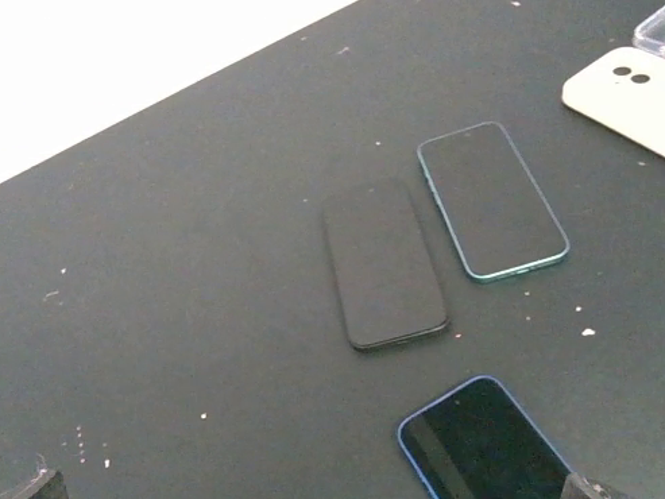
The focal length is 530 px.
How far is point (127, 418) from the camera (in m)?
0.382
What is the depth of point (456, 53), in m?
0.509
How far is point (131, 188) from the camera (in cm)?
52.2
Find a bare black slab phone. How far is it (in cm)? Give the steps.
Position in the image: (391, 300)
Opposite edges: (336, 275), (426, 252)
Span in the image = sqrt((426 - 336)^2 + (275 - 252)^2) = 93 px
True span: about 6.8 cm
Distance = focal length * true span / span in the image = 530 * 6.8 / 93 = 38.8 cm
